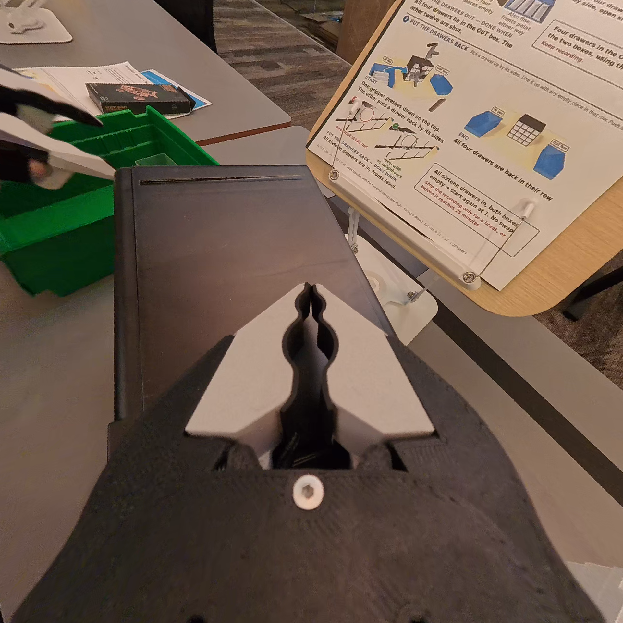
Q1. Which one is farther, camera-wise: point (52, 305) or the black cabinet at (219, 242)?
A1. point (52, 305)

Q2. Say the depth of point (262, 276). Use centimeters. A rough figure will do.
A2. 17 centimetres

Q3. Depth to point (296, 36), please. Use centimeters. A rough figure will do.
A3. 293 centimetres

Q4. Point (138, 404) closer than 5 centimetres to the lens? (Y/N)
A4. N

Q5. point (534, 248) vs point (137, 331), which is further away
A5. point (534, 248)

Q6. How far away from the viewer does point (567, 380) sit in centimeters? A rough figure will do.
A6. 44 centimetres

